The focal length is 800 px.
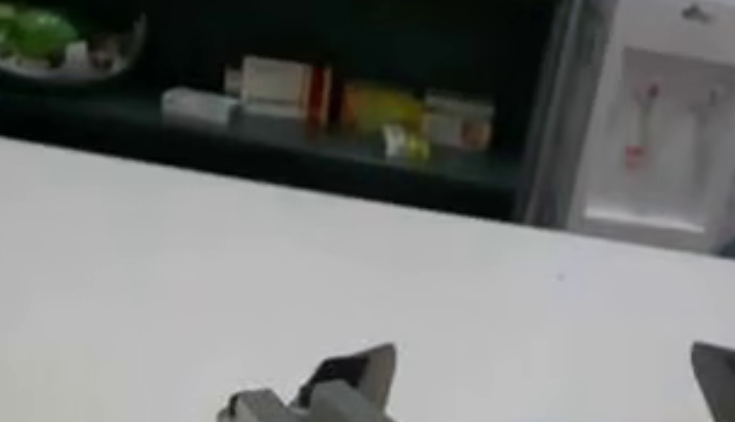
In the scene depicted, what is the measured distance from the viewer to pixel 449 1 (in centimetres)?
165.6

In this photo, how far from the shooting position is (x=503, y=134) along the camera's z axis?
1.738 metres

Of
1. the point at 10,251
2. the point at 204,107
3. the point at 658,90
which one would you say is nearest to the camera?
the point at 10,251

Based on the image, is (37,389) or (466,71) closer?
(37,389)

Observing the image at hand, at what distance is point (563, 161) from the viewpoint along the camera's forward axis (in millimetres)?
1520

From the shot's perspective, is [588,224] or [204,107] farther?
[204,107]

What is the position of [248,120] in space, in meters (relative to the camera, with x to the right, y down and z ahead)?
(-0.224, -0.180, 1.630)

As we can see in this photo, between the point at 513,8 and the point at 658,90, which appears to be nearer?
the point at 658,90

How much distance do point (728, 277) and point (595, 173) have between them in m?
0.926

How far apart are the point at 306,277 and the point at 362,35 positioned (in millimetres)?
1318

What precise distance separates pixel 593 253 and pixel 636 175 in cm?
96.7

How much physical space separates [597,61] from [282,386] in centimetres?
115.5

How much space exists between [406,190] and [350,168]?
0.610ft

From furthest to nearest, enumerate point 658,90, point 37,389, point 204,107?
point 204,107, point 658,90, point 37,389

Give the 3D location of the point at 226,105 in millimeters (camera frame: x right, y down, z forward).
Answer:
(-263, -206, 1611)

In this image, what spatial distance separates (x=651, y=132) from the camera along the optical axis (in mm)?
1381

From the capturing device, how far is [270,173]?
1697 millimetres

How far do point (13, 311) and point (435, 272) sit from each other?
0.701 ft

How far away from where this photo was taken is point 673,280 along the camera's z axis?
0.498 meters

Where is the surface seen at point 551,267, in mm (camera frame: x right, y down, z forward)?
(118, 36, 498)

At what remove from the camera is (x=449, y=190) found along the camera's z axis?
1.643 metres

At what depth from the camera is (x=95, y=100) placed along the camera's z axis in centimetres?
160.8

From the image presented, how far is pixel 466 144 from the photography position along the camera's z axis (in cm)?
166.3
